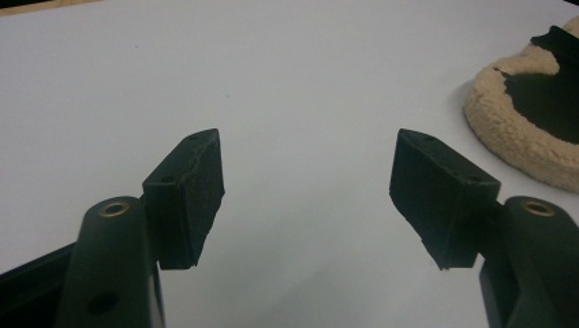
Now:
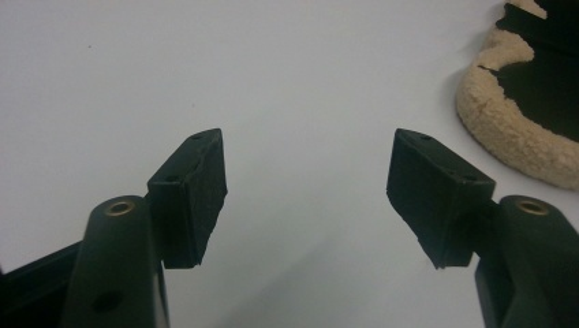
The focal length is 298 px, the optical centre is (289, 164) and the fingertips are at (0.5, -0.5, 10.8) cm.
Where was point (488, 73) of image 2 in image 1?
[498, 74]
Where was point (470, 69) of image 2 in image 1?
[483, 70]
